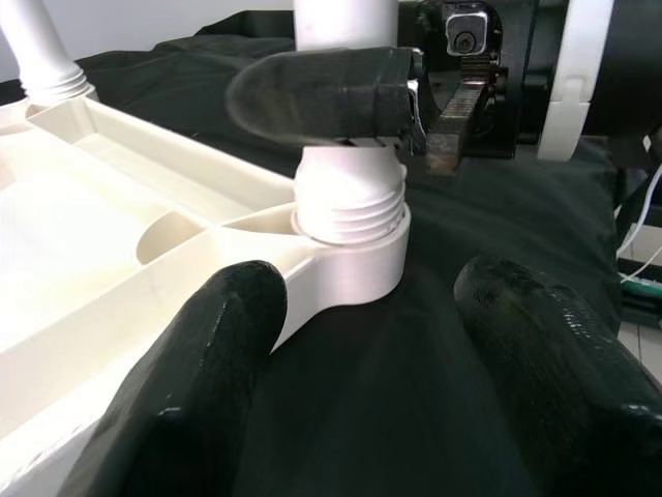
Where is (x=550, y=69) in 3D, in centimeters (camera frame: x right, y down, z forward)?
(6.0, -4.9, 11.5)

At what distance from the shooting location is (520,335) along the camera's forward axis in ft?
0.235

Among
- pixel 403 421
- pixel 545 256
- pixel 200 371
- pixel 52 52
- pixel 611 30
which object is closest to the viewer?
pixel 200 371

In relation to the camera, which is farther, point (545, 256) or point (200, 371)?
point (545, 256)

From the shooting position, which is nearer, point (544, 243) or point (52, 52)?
point (544, 243)

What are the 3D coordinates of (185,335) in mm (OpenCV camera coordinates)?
(-24, 14, 67)

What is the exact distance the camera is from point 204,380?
0.060m

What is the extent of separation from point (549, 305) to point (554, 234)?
236 mm

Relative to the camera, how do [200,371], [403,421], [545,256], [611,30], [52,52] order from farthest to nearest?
[52,52] > [545,256] > [403,421] > [611,30] > [200,371]

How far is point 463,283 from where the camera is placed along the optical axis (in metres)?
0.097

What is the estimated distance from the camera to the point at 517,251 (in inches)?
10.39

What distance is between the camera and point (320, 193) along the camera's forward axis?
0.192 metres

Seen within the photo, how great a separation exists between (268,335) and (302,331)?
0.434ft

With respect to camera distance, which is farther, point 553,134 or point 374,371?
point 374,371

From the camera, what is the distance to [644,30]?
0.357 feet

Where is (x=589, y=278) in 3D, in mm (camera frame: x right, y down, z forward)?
(153, 18, 251)

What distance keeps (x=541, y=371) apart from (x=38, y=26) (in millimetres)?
513

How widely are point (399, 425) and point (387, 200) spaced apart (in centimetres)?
9.8

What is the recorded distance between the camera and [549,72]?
0.116m

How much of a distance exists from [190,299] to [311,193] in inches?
4.77

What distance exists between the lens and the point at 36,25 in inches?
15.63

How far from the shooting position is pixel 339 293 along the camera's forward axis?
0.716 feet

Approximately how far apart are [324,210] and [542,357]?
0.452ft
